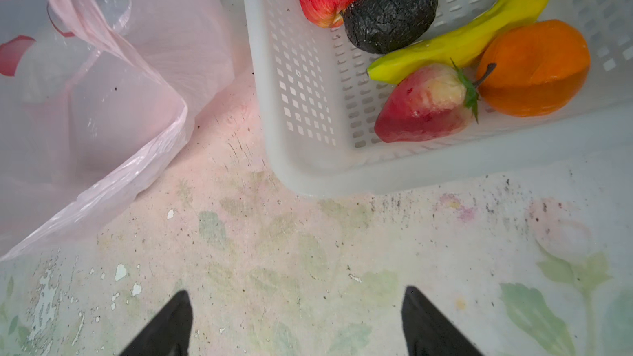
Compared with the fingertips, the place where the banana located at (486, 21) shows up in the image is higher.
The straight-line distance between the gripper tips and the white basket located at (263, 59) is 0.156m.
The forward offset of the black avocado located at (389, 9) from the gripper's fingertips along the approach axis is 0.186m.
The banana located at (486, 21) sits 0.243m from the gripper's fingertips.
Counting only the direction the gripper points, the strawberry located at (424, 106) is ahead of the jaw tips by 0.125m.
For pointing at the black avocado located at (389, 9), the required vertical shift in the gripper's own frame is up.
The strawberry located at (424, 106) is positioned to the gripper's right.
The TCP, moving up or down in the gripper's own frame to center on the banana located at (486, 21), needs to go 0.071m up.
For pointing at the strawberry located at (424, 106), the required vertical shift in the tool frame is up.
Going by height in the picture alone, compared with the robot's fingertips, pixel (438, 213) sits higher.
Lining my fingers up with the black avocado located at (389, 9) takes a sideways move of 0.082m to the right.
